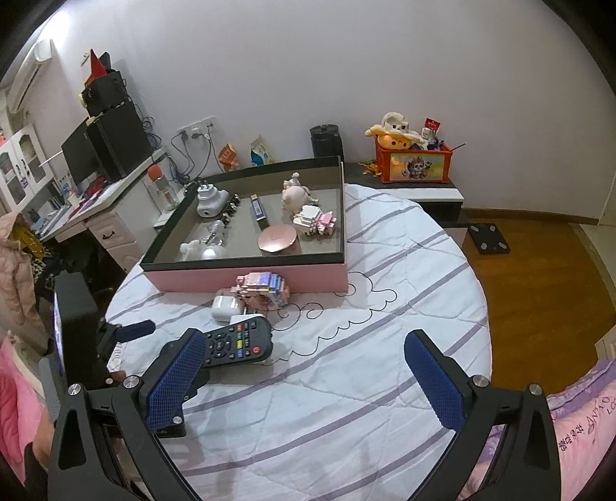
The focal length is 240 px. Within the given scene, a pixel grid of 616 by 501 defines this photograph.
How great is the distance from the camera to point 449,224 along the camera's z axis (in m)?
0.898

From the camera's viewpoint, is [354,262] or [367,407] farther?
[354,262]

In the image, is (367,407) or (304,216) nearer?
(367,407)

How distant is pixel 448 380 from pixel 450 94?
4.238 ft

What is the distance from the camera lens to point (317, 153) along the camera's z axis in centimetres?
101.4

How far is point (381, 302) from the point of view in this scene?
24.4cm

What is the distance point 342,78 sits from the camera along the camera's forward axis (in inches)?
32.24

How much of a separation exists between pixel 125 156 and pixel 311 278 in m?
1.208

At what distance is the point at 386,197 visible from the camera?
36.8cm

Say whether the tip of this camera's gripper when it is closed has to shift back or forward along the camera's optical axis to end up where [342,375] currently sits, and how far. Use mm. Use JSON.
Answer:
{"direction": "forward", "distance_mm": 71}

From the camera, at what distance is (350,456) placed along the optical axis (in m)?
0.147

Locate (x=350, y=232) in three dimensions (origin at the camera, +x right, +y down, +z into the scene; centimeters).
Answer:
(6.6, -4.5, 32.6)

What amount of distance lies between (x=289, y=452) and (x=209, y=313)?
0.190 m

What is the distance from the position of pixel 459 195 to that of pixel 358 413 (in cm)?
100.0

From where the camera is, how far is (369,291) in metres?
0.257

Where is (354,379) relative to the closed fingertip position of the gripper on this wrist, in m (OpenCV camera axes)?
(0.045, 0.068, 0.066)

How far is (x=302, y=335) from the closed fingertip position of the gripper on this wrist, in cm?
11.4

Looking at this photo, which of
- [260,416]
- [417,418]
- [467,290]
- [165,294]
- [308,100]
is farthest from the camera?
[308,100]

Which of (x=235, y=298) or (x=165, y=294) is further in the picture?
(x=165, y=294)

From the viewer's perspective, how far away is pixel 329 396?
18.9cm

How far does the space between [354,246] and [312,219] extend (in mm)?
66

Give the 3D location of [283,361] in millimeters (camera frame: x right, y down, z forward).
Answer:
(-20, 96, 221)

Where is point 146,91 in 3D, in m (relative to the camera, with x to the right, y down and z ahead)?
(-0.859, -0.947, 0.822)

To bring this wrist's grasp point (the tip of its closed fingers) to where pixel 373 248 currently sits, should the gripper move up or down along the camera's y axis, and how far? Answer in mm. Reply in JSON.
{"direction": "up", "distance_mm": 56}

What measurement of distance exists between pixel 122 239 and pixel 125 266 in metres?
0.240

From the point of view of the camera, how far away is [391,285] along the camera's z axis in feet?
0.838

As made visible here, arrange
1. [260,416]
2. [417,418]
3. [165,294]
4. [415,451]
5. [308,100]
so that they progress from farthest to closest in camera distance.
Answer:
1. [308,100]
2. [165,294]
3. [260,416]
4. [417,418]
5. [415,451]
